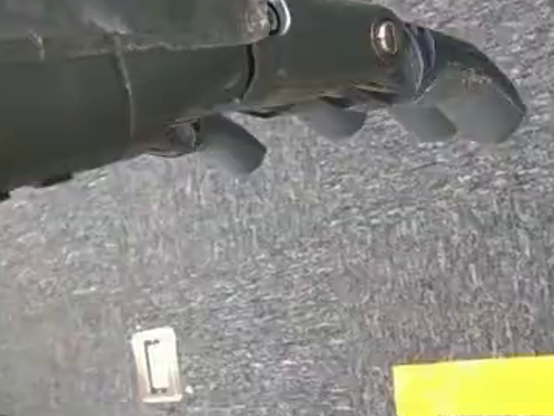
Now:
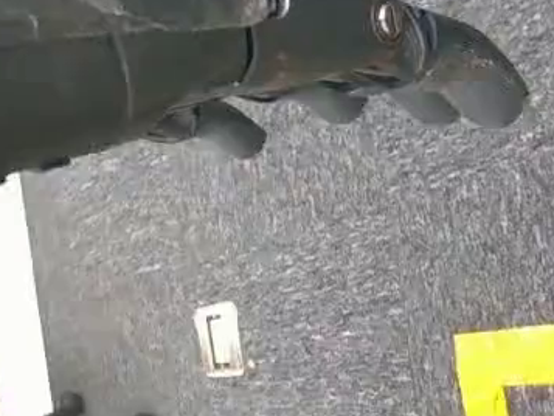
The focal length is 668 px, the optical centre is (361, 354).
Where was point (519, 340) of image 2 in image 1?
[455, 373]
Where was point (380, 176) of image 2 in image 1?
[322, 209]
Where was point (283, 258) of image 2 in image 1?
[223, 286]
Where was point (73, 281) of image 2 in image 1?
[3, 301]
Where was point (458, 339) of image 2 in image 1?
[397, 370]
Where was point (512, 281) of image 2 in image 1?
[449, 316]
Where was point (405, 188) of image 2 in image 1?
[347, 223]
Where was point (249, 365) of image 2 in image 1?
[187, 391]
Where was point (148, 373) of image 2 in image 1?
[81, 397]
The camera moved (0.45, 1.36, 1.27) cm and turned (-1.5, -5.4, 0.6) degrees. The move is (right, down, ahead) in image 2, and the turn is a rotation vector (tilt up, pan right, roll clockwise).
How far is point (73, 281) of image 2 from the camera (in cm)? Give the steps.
In image 1: (3, 301)
Lens distortion: small
Without the rotation = (3, 301) rotated by (1.5, 5.4, -0.6) degrees = (79, 289)
Disparity in y = 289 - 281 = 8 px, too small to triangulate
Depth ≈ 119.4 cm
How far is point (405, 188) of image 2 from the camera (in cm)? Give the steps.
In image 1: (347, 223)
Lens distortion: small
Without the rotation = (347, 223) rotated by (1.5, 5.4, -0.6) degrees = (409, 204)
Disparity in y = 204 - 188 = 16 px
Pixels from centre = 204 - 354 = -150 px
Depth = (focal length * move down - pixels from centre * move ahead) / disparity = (668 * 1.36 - (-150) * 1.27) / 16 = (908.48 - (-190.5)) / 16 = 1098.98 / 16 = 68.7 cm
